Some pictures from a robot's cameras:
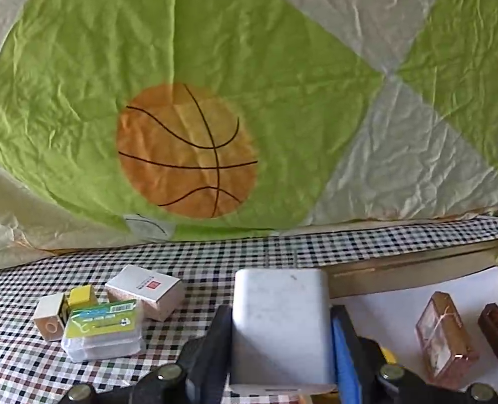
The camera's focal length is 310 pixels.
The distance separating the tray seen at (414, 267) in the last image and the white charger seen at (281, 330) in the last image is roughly 22.3 centimetres.
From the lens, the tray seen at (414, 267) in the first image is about 26.4 centimetres away.
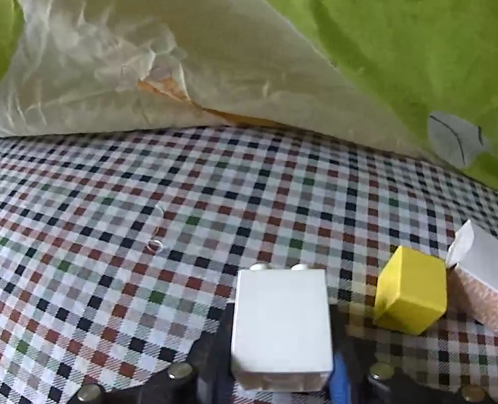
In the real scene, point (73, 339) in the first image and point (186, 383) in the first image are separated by 20.9 centimetres, point to point.
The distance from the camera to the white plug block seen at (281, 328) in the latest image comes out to 9.0 centimetres.
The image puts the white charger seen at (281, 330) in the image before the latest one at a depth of 10.0 centimetres.
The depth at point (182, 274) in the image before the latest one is 33.7 centimetres.
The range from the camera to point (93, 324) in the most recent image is 11.7 centimetres.
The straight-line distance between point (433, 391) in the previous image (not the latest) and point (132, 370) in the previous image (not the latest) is 23.1 centimetres.
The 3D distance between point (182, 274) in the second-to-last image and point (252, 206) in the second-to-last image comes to 11.4 centimetres.
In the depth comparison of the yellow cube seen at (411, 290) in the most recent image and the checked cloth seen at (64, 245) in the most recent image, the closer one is the yellow cube.
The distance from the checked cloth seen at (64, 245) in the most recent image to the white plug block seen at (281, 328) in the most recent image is 12.6 centimetres.
